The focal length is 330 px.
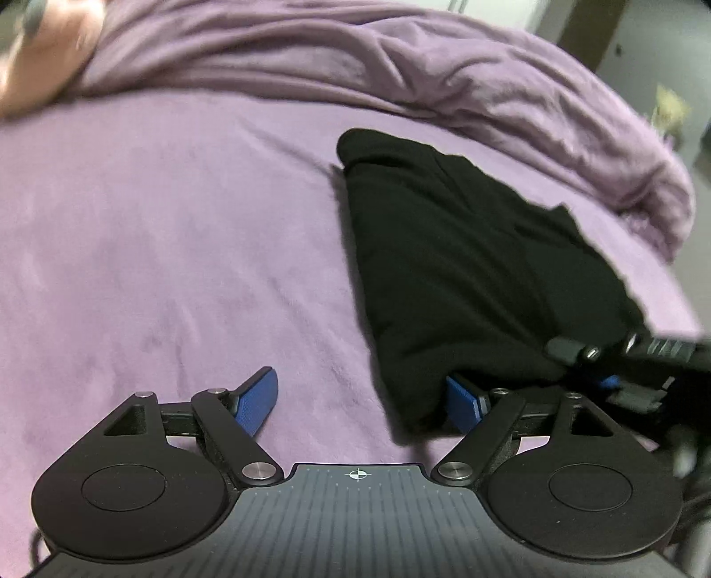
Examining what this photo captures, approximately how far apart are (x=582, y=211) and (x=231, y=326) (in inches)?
20.14

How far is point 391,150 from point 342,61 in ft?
0.918

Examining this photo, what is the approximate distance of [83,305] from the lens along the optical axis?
0.153 meters

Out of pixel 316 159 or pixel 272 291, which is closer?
pixel 272 291

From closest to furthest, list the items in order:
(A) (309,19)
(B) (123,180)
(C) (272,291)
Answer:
1. (C) (272,291)
2. (B) (123,180)
3. (A) (309,19)

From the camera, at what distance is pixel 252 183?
0.872ft

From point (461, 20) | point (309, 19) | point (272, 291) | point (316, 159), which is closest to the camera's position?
point (272, 291)

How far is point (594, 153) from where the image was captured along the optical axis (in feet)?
1.428

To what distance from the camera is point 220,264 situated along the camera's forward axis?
20.1 centimetres

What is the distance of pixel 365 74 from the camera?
41.2 cm

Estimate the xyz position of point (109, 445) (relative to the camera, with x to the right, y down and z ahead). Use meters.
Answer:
(-0.060, 0.037, 0.058)

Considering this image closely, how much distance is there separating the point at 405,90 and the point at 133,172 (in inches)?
15.30

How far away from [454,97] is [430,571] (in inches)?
21.46

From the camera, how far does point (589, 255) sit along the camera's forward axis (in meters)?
0.292

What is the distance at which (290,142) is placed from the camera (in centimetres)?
32.1

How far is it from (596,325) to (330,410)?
22.0 centimetres

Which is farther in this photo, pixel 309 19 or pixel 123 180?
pixel 309 19

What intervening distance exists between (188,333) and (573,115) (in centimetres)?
62.7

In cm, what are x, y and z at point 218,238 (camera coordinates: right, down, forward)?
(-9.6, -3.8, 21.5)

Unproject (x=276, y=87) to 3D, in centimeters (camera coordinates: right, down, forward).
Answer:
(-11.6, -29.7, 40.2)

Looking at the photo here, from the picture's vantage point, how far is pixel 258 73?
0.389m

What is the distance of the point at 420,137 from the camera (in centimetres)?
41.5

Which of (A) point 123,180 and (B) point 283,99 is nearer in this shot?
(A) point 123,180
